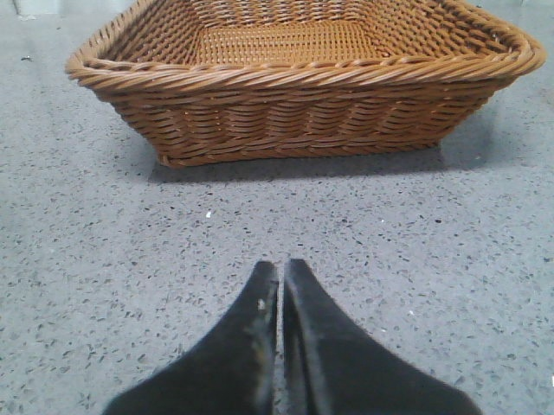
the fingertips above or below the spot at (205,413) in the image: above
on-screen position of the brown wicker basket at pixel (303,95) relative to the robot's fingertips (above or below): above
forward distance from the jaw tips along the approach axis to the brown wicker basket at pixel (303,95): 113 mm
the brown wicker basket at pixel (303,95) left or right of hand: right
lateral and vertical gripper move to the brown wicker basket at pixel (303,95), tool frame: 14 mm right, 42 mm up
